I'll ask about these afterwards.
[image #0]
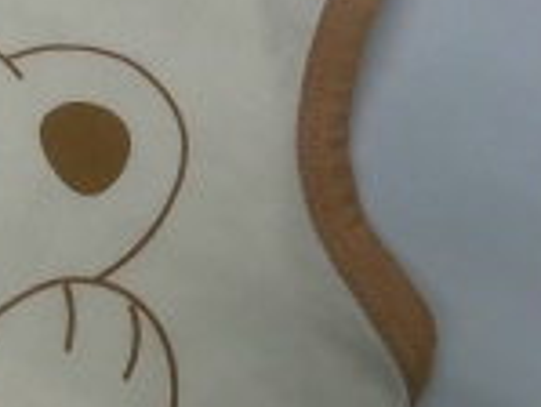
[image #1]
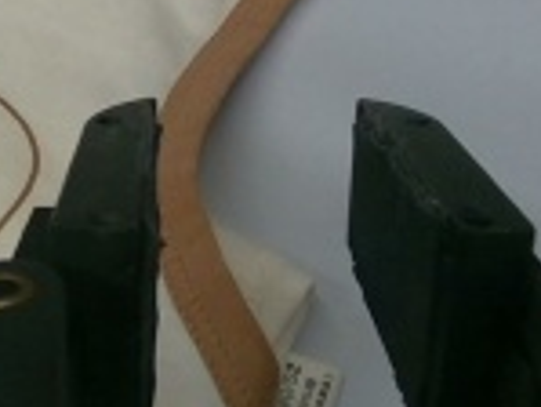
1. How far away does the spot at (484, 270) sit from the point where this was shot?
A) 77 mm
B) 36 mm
A) 77 mm
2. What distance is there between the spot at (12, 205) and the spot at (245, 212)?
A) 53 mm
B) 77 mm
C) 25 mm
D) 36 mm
A) 53 mm
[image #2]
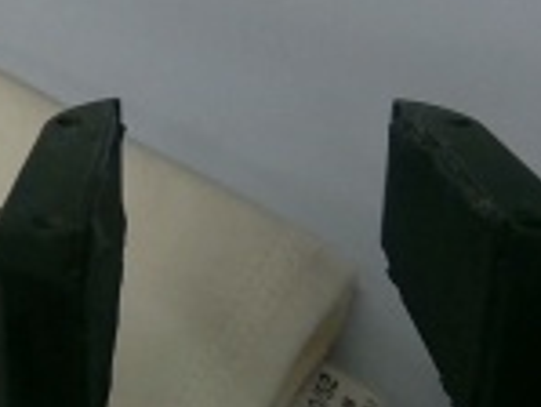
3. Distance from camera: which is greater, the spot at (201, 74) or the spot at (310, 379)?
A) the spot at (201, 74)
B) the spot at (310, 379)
A) the spot at (201, 74)
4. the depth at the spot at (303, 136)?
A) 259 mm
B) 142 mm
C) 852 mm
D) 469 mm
B) 142 mm
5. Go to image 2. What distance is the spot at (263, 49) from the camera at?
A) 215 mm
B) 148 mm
B) 148 mm
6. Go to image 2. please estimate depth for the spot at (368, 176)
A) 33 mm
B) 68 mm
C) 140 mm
C) 140 mm
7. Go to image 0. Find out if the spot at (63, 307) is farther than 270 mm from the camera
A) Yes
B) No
B) No
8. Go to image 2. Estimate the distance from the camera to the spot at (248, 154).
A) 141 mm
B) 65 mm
A) 141 mm
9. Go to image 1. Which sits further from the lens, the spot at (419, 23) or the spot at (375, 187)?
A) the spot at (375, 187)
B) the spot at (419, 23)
B) the spot at (419, 23)
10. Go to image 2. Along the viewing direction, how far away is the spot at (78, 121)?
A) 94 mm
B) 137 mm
A) 94 mm
